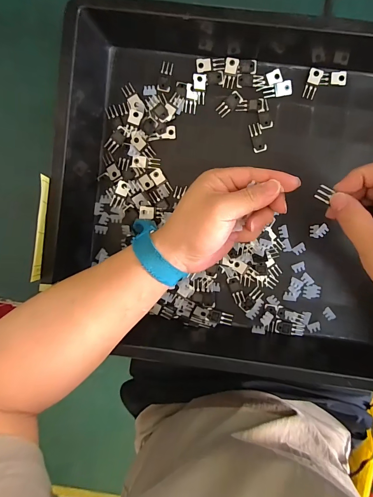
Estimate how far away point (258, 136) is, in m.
0.355
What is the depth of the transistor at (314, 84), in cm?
34.8
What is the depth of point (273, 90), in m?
0.348
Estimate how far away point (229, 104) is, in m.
0.353
